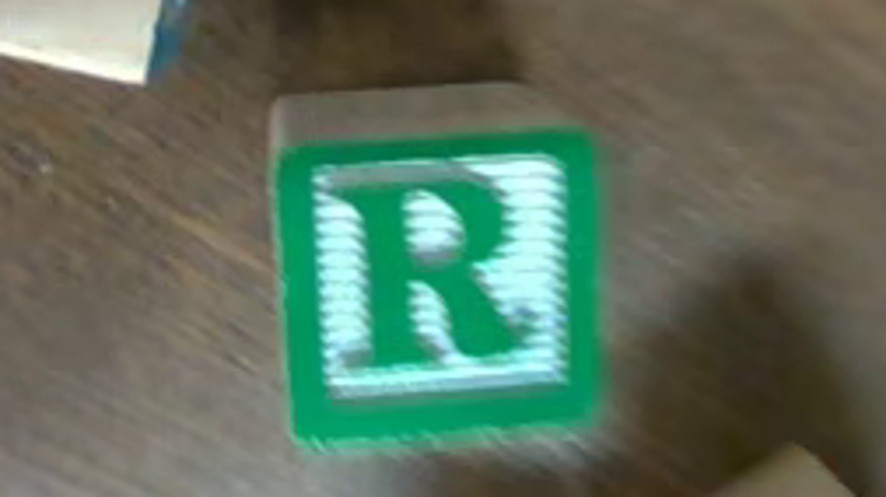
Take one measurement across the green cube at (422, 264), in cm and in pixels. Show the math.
True size ≈ 3.0 cm
Endpoints: (282, 273), (600, 254)
Size in the image = √((600 - 282)² + (273 - 254)²) = 319 px
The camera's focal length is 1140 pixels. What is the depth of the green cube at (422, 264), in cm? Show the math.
Distance from the camera = focal length × true size / size in the image = 1140 × 3.0 / 319 = 10.7 cm
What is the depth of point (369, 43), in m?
0.137
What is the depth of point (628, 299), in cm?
14.6
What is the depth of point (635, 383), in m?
0.148
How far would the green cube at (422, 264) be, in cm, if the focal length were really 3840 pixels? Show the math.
Distance from the camera = focal length × true size / size in the image = 3840 × 3.0 / 319 = 36.1 cm
